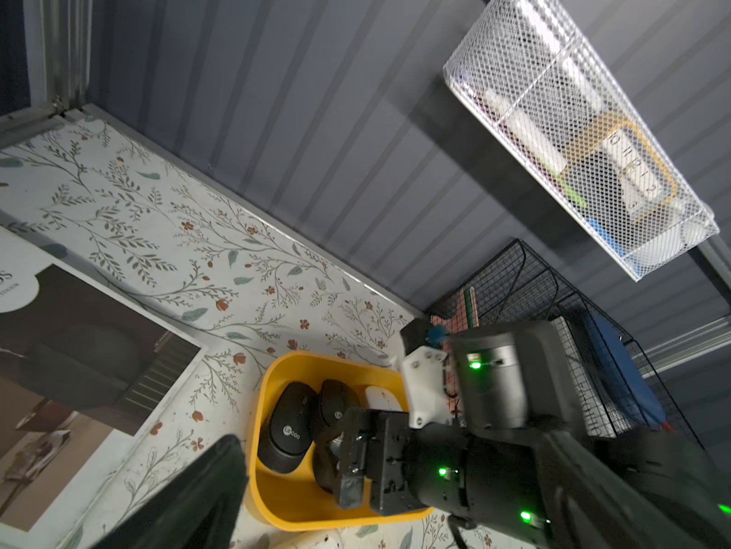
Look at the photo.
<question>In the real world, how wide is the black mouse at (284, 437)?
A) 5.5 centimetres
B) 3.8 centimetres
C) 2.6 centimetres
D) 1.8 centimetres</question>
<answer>A</answer>
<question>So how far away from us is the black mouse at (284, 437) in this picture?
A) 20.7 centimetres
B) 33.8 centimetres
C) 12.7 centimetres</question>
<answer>B</answer>
